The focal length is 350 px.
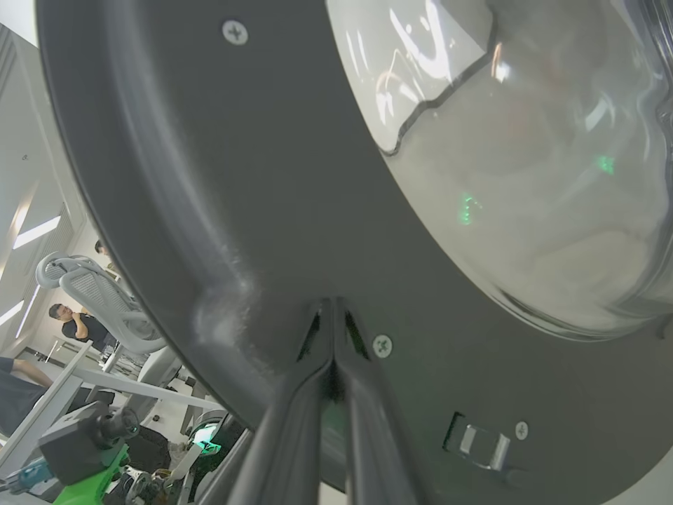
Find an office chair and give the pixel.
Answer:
(97, 294)

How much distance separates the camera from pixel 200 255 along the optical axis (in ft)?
0.33

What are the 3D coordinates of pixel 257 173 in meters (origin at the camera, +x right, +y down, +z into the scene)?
(-0.024, -0.024, 0.105)

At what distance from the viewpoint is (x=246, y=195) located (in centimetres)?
10.2

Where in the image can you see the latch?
(480,445)

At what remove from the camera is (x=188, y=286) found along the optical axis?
0.10 metres

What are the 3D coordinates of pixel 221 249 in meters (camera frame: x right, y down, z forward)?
(-0.034, -0.001, 0.099)

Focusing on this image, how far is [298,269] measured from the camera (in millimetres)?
108

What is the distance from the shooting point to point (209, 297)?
0.10 meters

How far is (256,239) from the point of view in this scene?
0.336ft

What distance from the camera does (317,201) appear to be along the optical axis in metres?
0.11

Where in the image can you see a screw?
[382,344]

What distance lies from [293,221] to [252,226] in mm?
13

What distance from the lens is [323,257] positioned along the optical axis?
4.37 inches
